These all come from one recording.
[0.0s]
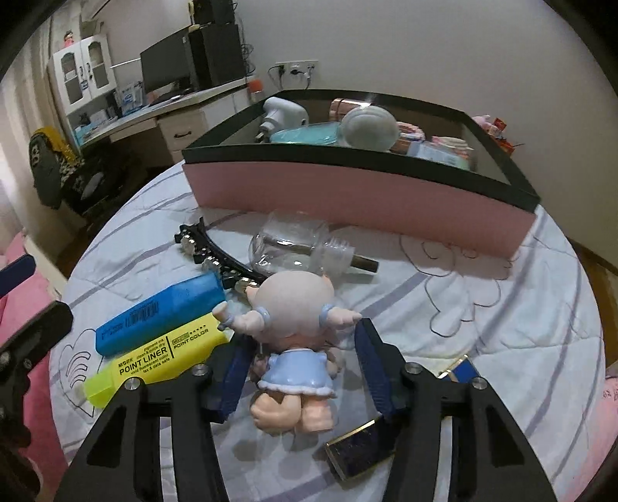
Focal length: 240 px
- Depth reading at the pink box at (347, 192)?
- approximately 0.149 m
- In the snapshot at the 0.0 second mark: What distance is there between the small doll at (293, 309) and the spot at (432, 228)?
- approximately 0.114 m
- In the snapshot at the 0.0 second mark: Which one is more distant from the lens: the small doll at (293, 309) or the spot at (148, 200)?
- the spot at (148, 200)
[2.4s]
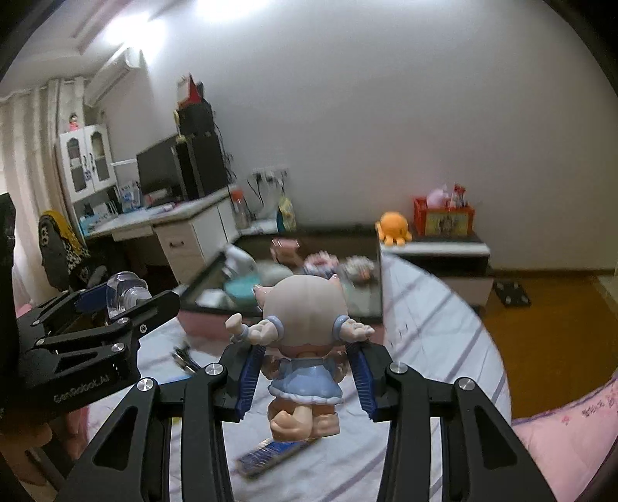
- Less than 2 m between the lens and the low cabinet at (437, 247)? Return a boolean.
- true
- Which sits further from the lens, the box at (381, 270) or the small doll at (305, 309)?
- the box
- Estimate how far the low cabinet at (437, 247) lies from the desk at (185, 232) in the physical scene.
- approximately 1.244 m
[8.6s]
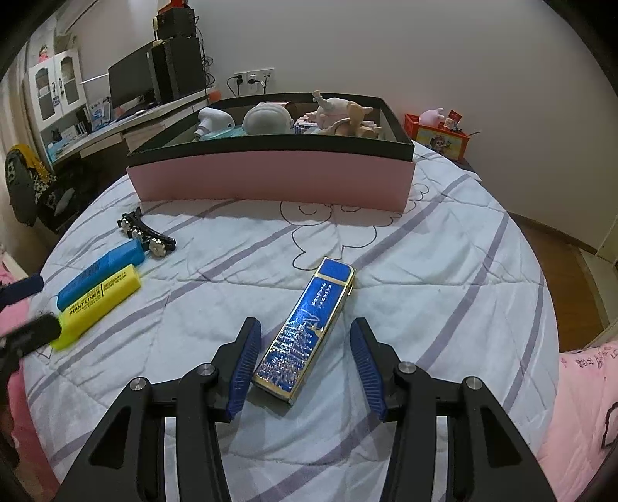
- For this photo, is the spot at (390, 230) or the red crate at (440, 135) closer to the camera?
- the spot at (390, 230)
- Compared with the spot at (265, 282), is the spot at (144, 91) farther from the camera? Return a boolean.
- true
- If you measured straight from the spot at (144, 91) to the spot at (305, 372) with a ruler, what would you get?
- approximately 1.724 m
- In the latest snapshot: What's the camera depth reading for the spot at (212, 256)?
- approximately 0.156 m
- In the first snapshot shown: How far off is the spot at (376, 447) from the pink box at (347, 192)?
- approximately 0.144 m
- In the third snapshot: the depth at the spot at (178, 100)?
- approximately 0.818 m
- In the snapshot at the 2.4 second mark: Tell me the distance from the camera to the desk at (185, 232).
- approximately 1.099 m
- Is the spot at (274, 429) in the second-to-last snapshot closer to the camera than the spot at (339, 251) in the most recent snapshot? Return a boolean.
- true
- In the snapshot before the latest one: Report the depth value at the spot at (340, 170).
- approximately 1.284 m
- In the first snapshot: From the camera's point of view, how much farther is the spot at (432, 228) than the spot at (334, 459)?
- approximately 0.072 m
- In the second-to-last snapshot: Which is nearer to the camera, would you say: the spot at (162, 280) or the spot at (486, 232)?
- the spot at (486, 232)
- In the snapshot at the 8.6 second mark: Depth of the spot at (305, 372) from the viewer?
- approximately 0.097 m
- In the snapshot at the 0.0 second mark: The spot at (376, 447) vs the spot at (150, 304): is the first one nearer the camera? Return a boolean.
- true
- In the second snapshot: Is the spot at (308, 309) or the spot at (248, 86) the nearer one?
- the spot at (308, 309)
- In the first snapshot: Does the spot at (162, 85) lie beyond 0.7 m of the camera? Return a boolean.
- true
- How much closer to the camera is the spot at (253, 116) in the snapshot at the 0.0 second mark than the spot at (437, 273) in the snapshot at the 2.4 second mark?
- 0.769 m
